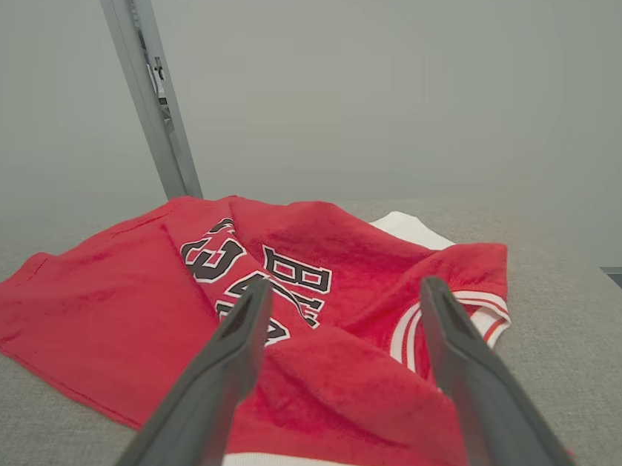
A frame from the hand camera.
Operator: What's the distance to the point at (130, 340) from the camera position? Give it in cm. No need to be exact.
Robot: Close to 24 cm.
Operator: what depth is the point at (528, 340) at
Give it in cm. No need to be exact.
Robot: Estimated at 22 cm.
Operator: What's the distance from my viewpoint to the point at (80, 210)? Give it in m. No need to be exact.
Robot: About 0.76 m.
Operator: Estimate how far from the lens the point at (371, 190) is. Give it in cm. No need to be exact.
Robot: Its depth is about 69 cm.
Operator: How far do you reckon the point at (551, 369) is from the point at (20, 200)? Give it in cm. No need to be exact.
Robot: About 92 cm.
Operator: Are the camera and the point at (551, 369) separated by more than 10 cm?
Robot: yes
